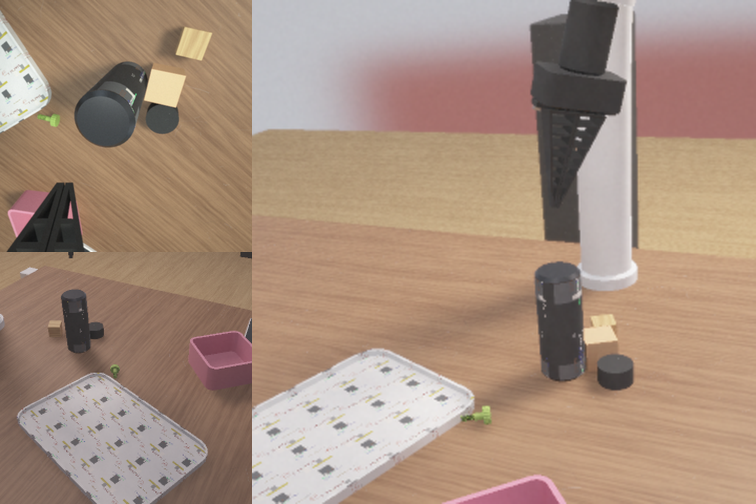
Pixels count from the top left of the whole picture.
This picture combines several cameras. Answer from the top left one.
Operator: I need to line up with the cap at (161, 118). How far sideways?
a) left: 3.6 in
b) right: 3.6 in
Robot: b)
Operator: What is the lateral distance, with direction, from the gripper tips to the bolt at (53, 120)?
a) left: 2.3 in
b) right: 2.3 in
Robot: a)
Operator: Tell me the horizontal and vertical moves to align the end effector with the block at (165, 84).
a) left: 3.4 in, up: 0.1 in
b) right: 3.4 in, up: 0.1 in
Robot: b)
